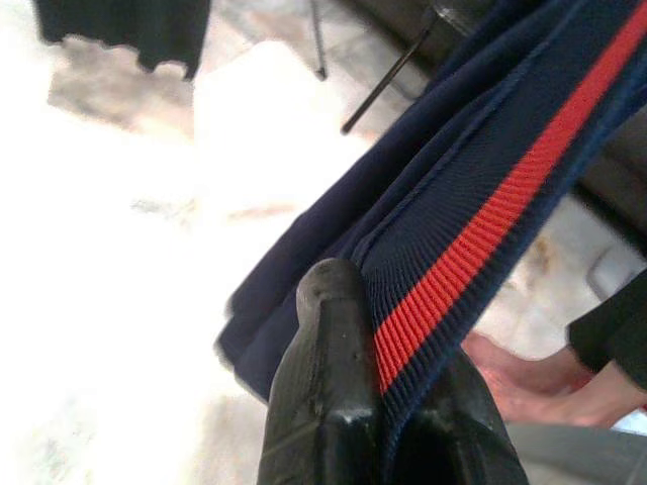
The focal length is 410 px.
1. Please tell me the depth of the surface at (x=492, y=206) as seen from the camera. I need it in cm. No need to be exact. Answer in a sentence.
In this image, the depth of the surface at (x=492, y=206) is roughly 6 cm.
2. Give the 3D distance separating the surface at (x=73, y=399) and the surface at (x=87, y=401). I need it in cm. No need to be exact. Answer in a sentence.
The vector from the surface at (x=73, y=399) to the surface at (x=87, y=401) has a length of 2 cm.
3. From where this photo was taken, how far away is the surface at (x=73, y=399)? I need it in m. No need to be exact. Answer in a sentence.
The surface at (x=73, y=399) is at a depth of 0.64 m.
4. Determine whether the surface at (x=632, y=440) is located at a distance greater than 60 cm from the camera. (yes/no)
no
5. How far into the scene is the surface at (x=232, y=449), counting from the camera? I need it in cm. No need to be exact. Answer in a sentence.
From where the picture was taken, the surface at (x=232, y=449) is about 67 cm away.
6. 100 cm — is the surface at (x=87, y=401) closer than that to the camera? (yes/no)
yes
